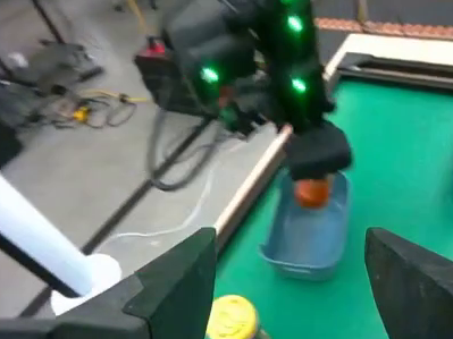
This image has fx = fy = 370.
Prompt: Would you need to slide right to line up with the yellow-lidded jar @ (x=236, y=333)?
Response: Nope

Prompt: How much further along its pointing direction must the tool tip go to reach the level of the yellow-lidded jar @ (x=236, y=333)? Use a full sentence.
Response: Only counting the approach direction, the yellow-lidded jar @ (x=236, y=333) is forward of the fingertip plane by 0.178 m.

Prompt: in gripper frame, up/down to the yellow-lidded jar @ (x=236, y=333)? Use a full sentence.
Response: In the gripper's frame, the yellow-lidded jar @ (x=236, y=333) sits relative to its pointing line, up or down, at 0.200 m down.

